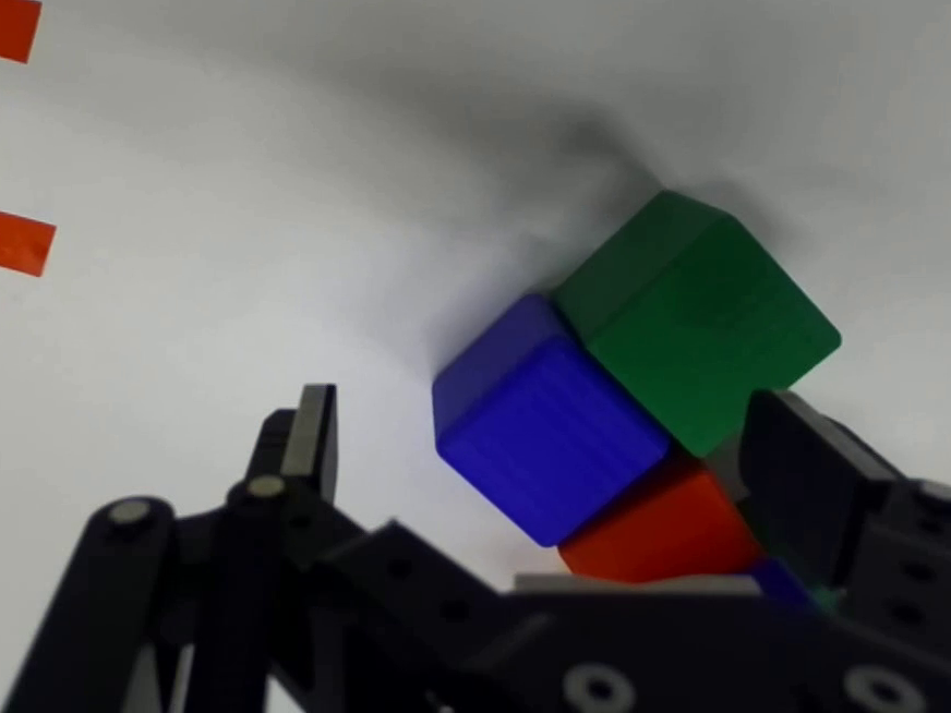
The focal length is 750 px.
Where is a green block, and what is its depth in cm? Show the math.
Location: (690, 313)
Endpoints: (624, 384), (767, 252)
Size in the image = √((767 − 624)² + (384 − 252)²) = 195 px
Real size ≈ 4.9 cm
Depth = focal length × real size / size in the image = 750 × 4.9 / 195 = 18.8 cm
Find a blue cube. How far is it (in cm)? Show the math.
Location: (550, 438)
Endpoints: (472, 484), (601, 369)
Size in the image = √((601 − 472)² + (484 − 369)²) = 173 px
Real size ≈ 4.9 cm
Depth = focal length × real size / size in the image = 750 × 4.9 / 173 = 21.2 cm
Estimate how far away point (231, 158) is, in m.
0.236
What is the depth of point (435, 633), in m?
0.080
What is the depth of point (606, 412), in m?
0.206
